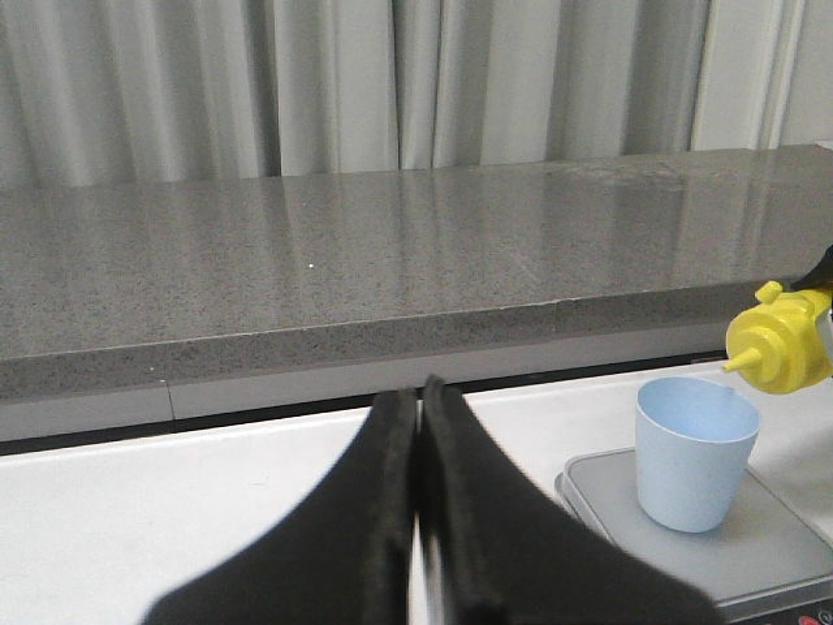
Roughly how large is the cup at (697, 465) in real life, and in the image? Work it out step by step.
Physical size ≈ 10.0 cm
Edge pixels: (697, 379), (697, 531)
Size in the image = 531 - 379 = 152 px
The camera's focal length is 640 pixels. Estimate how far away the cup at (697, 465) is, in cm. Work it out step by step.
Distance = focal length * physical size / size in the image = 640 * 10.0 / 152 = 42.1 cm
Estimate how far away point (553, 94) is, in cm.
120.4
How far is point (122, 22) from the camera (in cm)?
102.1
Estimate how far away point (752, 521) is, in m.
0.440
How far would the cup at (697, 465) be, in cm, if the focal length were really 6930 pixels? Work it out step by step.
Distance = focal length * physical size / size in the image = 6930 * 10.0 / 152 = 455.9 cm
